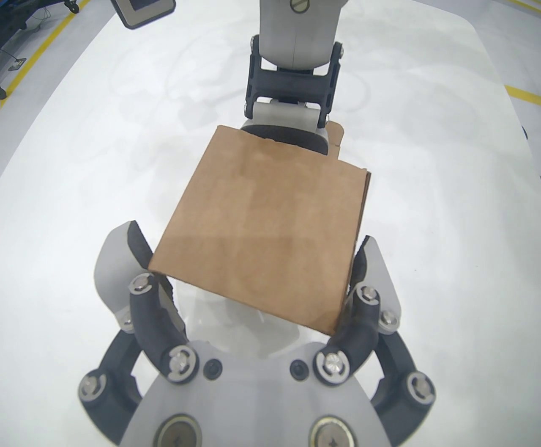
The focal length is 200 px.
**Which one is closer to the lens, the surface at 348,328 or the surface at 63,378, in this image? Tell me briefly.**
The surface at 348,328 is closest.

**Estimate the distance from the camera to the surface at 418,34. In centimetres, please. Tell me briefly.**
Roughly 27cm from the viewpoint.

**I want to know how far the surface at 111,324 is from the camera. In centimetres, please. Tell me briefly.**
I'd say 15cm.

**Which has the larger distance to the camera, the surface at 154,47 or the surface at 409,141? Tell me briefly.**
The surface at 154,47 is deeper.

